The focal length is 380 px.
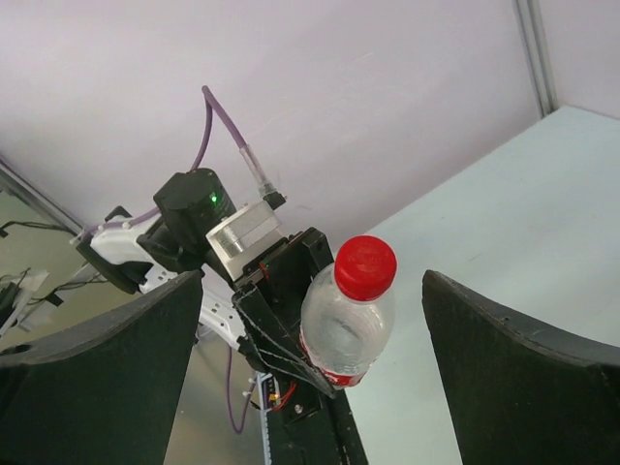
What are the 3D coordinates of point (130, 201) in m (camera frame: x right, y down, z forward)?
(-0.395, -0.073, 0.809)

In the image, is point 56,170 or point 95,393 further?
point 56,170

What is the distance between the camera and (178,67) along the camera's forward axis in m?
0.701

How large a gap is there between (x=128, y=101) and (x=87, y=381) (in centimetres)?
76.1

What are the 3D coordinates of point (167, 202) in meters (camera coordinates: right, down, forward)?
(-0.137, -0.030, 0.351)

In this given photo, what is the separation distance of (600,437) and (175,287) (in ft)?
0.366

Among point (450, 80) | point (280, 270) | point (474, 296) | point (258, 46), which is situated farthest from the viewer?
point (450, 80)

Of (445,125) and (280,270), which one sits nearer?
(280,270)

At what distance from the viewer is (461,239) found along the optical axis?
28.80 inches

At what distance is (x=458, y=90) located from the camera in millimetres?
836

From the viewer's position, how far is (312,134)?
2.688ft

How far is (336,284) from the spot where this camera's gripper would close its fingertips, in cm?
5.8

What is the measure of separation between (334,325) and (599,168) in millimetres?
678

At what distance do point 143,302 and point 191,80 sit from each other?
0.710 m

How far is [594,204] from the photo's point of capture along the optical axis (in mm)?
628

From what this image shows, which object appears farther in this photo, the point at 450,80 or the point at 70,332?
the point at 450,80

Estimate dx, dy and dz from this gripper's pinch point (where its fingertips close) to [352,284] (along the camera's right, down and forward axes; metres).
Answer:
(0.021, 0.009, 0.046)

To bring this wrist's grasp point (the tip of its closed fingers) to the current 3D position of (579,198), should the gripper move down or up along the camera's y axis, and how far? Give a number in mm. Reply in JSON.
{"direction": "up", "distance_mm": 81}

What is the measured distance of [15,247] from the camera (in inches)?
30.55

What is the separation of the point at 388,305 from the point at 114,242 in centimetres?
41.9

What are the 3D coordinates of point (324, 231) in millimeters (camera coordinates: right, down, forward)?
(24, -10, 943)

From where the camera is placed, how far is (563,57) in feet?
2.506

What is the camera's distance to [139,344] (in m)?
0.097

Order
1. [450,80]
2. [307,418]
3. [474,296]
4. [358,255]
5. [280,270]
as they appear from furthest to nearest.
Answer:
1. [450,80]
2. [307,418]
3. [280,270]
4. [358,255]
5. [474,296]

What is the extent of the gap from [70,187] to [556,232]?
92.3cm

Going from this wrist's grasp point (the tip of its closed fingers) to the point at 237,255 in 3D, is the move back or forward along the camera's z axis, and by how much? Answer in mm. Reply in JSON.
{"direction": "forward", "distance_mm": 158}

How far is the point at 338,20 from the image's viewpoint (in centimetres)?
71.7
